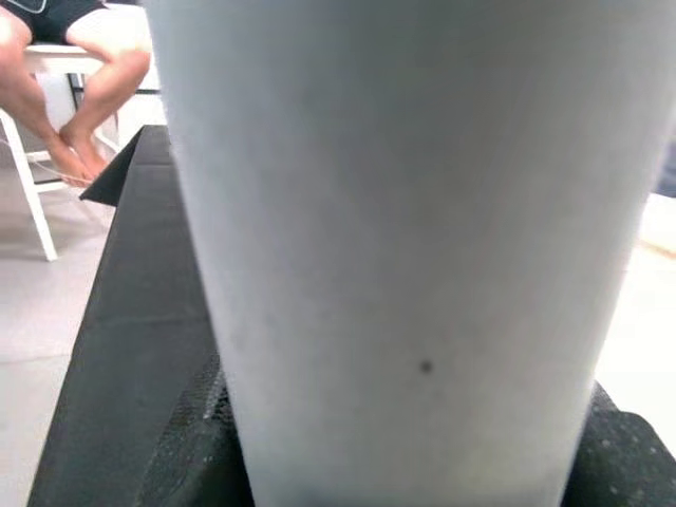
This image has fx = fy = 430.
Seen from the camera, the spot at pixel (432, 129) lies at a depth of 1.7 inches.
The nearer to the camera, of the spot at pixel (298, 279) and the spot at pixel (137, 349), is the spot at pixel (298, 279).
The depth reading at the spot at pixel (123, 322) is 11.8 inches.
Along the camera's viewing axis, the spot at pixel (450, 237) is 1.8 inches out.
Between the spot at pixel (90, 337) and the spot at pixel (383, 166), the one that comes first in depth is the spot at pixel (383, 166).
